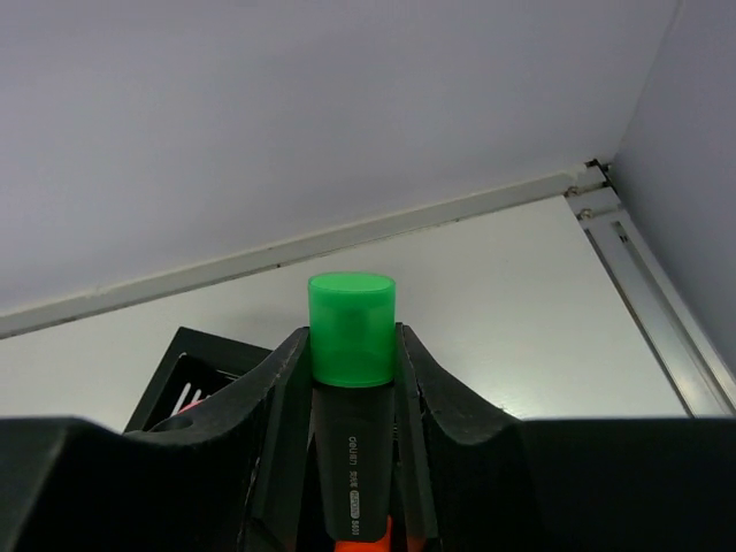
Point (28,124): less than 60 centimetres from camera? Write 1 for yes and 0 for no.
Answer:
1
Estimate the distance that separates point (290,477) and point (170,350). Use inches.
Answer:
7.9 inches
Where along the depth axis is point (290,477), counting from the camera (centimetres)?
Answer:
9.2 centimetres
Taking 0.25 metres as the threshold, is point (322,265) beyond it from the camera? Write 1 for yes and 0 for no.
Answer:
1
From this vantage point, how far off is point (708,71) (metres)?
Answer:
0.311 metres
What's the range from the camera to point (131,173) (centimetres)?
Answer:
37.1 centimetres
